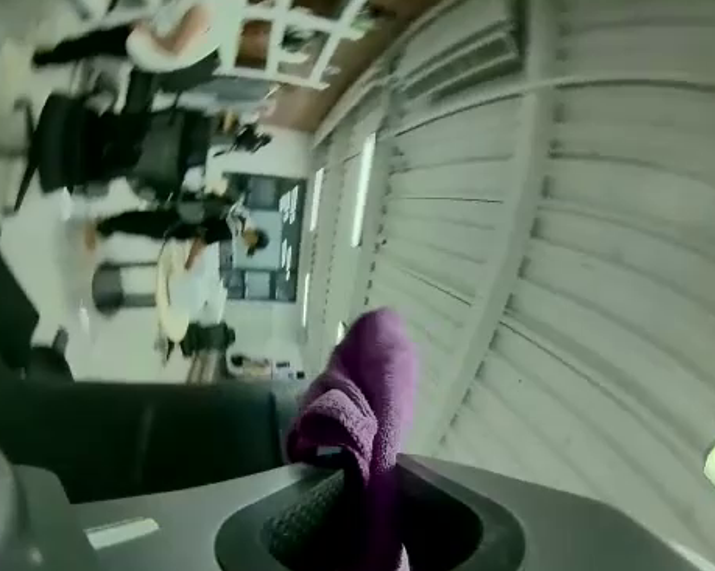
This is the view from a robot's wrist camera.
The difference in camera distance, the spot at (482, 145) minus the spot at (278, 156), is -363 centimeters.
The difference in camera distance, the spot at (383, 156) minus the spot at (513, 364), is 149 centimeters.
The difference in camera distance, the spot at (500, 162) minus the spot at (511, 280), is 17 centimeters.
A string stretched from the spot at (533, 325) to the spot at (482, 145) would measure 130 centimeters.
